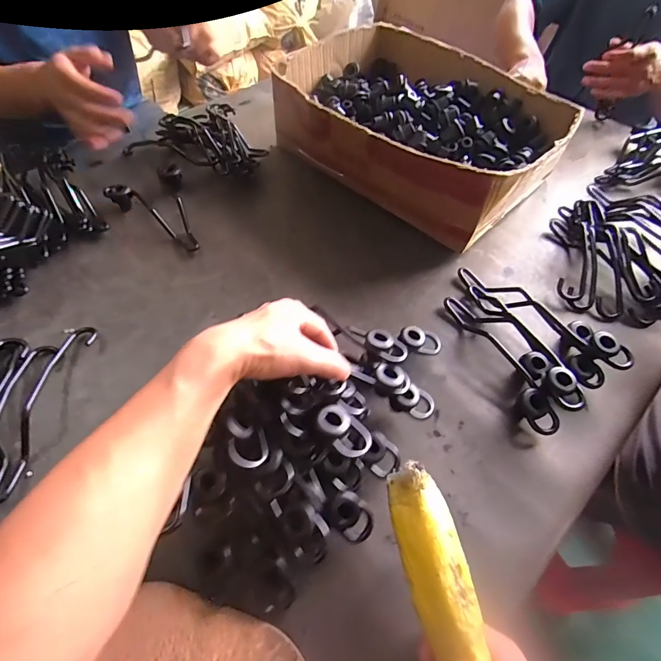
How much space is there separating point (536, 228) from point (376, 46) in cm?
46.6

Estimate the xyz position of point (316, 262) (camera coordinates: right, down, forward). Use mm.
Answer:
(-21, -104, 567)

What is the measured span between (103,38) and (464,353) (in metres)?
0.92

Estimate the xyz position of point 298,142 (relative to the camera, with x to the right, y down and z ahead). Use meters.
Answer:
(-0.055, -0.321, 0.638)

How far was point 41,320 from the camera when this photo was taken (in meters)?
0.48

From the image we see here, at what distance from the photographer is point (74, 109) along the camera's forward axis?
0.54 meters

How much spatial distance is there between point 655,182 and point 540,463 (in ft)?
1.99

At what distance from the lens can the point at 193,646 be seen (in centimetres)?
30.7

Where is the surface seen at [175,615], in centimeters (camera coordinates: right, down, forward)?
(-13.1, 24.1, 31.7)

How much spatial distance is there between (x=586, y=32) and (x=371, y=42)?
654 mm

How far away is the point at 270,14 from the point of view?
166.7cm

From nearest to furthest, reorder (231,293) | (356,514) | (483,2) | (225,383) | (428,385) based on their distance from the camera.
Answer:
1. (225,383)
2. (356,514)
3. (428,385)
4. (231,293)
5. (483,2)

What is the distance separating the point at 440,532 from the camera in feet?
0.98

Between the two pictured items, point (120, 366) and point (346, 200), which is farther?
point (346, 200)

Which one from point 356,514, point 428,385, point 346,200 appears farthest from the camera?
point 346,200

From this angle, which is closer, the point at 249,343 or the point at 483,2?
the point at 249,343

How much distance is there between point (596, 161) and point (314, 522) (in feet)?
2.62

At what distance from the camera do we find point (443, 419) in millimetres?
429

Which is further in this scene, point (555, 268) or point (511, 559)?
point (555, 268)

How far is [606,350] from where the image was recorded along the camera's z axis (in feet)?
1.39

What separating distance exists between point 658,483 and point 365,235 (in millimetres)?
561

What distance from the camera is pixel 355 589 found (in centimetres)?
34.9

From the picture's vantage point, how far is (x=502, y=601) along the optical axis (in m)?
0.35
